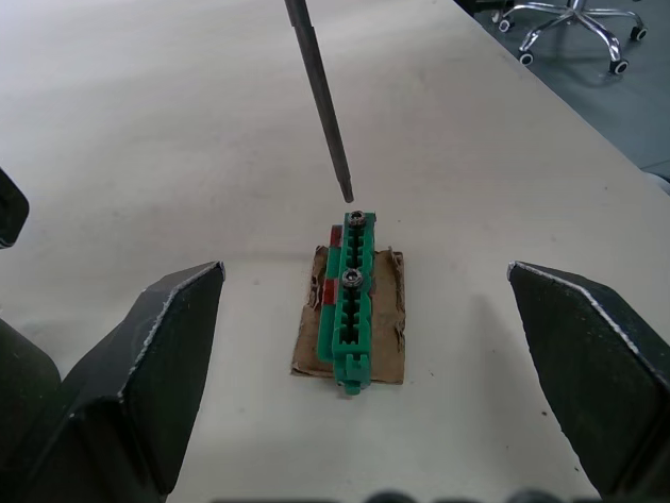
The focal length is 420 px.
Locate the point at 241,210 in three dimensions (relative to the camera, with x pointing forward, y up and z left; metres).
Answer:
(0.141, 0.014, 0.031)

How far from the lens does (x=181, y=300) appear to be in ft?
0.250

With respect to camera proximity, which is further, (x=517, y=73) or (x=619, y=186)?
(x=517, y=73)

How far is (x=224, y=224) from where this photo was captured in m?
0.136

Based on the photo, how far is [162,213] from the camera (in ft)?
0.468

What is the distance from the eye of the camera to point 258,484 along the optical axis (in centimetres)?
8.6

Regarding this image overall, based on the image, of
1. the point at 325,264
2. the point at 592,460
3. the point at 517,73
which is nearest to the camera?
the point at 592,460

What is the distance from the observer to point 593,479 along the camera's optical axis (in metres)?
0.068

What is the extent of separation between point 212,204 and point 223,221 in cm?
1.0

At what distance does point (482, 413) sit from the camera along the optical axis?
9.3cm

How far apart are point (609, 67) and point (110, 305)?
5.413ft

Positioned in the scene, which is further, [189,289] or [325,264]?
[325,264]

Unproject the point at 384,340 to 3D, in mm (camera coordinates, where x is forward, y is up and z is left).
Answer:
(104, -22, -12)

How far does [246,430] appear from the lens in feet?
0.308

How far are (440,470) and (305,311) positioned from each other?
0.049m

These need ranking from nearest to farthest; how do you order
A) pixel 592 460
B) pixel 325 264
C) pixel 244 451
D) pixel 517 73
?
pixel 592 460
pixel 244 451
pixel 325 264
pixel 517 73

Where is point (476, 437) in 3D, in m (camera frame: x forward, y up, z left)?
(0.089, -0.040, -0.030)

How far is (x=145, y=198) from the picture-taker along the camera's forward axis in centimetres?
14.8

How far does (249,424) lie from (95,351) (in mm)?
43

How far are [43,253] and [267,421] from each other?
0.096 m

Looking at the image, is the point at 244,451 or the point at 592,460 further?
the point at 244,451

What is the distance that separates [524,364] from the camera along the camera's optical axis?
99 mm

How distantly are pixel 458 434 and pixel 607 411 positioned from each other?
33 mm
